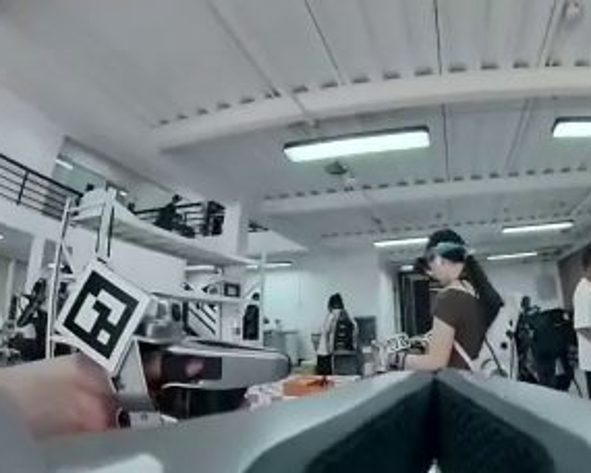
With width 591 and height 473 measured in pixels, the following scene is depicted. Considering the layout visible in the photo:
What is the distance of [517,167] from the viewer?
2888 mm

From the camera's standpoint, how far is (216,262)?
146.00 inches

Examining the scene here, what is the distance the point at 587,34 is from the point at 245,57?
231.5 cm

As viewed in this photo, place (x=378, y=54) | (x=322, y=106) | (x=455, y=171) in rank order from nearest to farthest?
(x=378, y=54) < (x=322, y=106) < (x=455, y=171)

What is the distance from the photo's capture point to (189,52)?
2108 millimetres

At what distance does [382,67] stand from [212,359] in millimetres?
2192

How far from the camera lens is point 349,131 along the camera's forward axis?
109.51 inches

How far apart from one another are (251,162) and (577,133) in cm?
318.5

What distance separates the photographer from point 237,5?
168.5 cm

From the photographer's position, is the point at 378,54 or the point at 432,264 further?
the point at 378,54

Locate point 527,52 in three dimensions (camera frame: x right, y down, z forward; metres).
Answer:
(1.419, -1.259, 1.464)

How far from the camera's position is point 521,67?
1.589 meters

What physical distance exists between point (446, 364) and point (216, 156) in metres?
3.114

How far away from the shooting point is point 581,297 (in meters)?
1.508

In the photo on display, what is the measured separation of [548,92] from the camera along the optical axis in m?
1.502

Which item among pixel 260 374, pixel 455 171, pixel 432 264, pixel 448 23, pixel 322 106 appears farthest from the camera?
pixel 455 171

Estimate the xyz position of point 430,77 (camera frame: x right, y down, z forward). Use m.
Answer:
(0.861, -1.128, 1.890)

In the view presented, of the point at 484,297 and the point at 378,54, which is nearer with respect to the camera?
the point at 484,297

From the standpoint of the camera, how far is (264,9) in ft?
5.525

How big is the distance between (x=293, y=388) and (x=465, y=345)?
1.305m

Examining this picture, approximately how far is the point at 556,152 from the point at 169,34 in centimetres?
367.3

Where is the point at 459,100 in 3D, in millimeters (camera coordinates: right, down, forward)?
(1064, -963, 1836)
